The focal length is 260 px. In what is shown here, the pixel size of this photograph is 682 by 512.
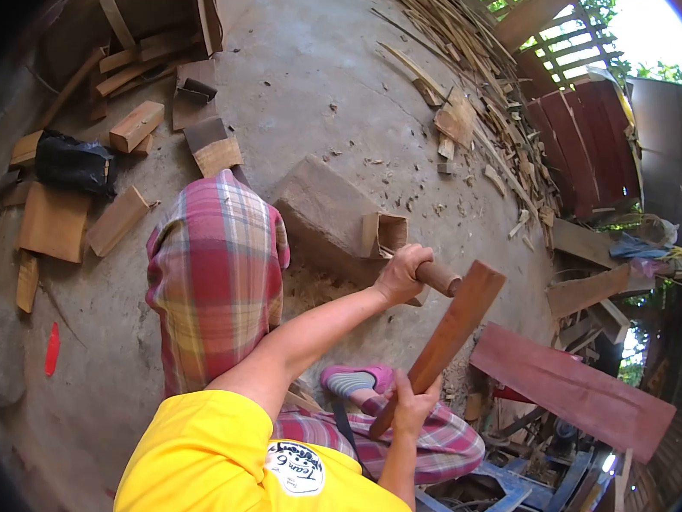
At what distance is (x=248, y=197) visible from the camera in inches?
7.57

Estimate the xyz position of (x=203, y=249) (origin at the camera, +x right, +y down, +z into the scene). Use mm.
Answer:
(-95, -5, 165)

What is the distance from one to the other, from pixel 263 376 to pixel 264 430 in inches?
2.53

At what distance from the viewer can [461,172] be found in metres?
0.99

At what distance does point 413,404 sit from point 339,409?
0.591ft

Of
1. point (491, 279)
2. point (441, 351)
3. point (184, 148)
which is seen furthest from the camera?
point (184, 148)

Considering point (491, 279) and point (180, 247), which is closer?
point (180, 247)

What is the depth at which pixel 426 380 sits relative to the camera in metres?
0.35

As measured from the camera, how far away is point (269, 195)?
2.066 ft

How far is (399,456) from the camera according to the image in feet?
1.05

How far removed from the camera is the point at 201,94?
0.51 m

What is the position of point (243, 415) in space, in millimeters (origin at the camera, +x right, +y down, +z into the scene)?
(-78, 124, 170)

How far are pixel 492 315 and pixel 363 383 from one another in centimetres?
82.1

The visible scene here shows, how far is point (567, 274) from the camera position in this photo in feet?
6.09

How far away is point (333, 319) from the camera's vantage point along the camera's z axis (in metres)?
0.35

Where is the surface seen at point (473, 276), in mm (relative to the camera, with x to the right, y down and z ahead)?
(170, 26, 307)

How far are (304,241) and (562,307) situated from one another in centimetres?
231.0

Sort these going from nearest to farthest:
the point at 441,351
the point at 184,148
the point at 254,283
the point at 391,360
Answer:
the point at 254,283 < the point at 441,351 < the point at 184,148 < the point at 391,360

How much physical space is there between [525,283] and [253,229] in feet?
5.42

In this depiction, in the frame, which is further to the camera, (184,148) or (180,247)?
(184,148)

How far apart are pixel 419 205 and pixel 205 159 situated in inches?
26.92

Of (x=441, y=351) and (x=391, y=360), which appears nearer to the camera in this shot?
(x=441, y=351)

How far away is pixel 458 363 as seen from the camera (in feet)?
3.23
